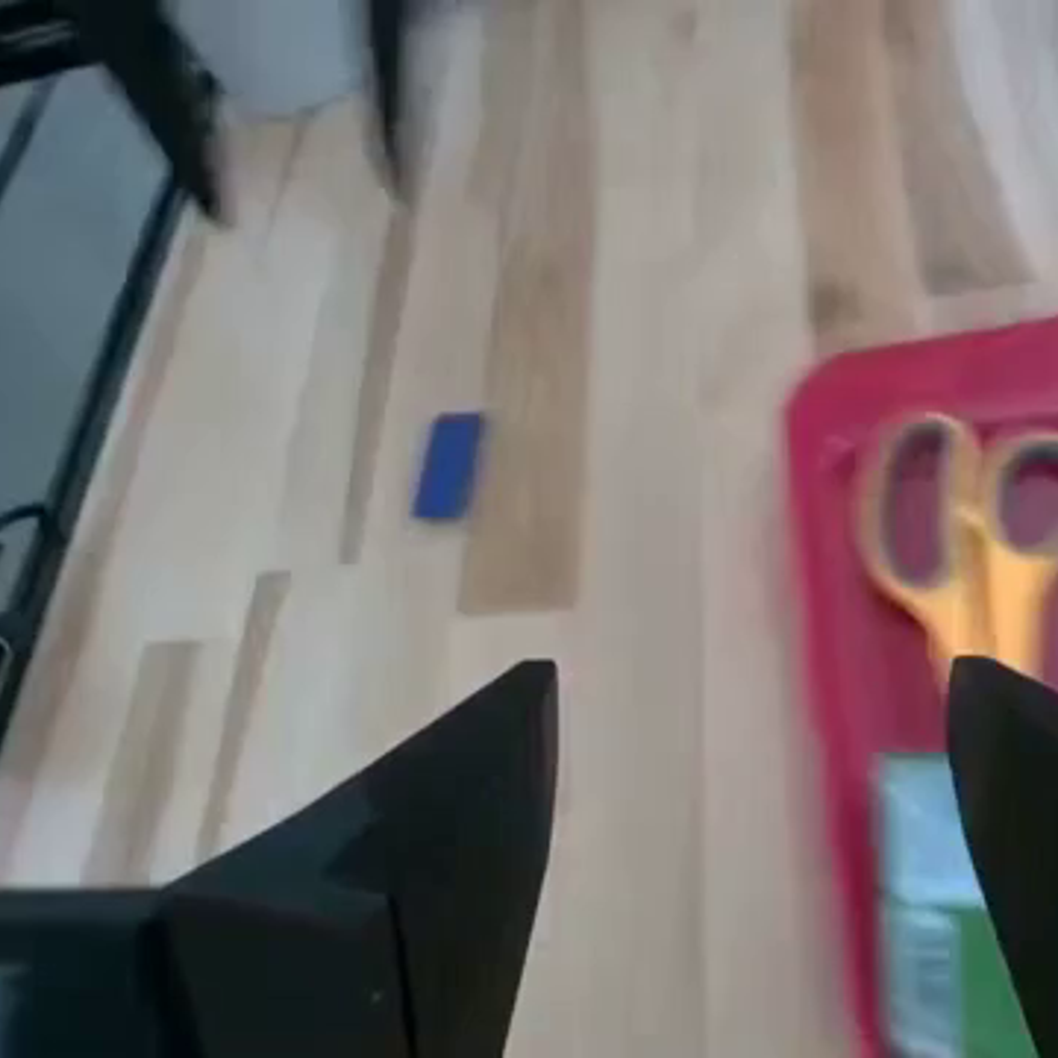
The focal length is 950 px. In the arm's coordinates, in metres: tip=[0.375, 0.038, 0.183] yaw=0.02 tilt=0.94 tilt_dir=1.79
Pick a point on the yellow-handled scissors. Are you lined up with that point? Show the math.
Yellow-handled scissors: pixel (974, 601)
Going straight down, the gripper lands at: (856, 944)
Gap right in the picture ≈ 0.048 m
Gap up in the picture ≈ 0.096 m
Picture right, in the arm's axes = (cos(yaw), sin(yaw)) = (cos(0.02), sin(0.02)) = (1.000, 0.020)
Picture up, in the arm's axes = (-sin(yaw), cos(yaw)) = (-0.020, 1.000)
Move = gap right × picture right + gap up × picture up = 0.048 × (1.000, 0.020) + 0.096 × (-0.020, 1.000) = (0.046, 0.097) m
New position = tip + move = (0.375, 0.038) + (0.046, 0.097) = (0.421, 0.135) m
Distance to move = √(0.046² + 0.097²) = 0.107 m
Lined up (within 0.02 m)? 0.107 ≥ 0.02, so no
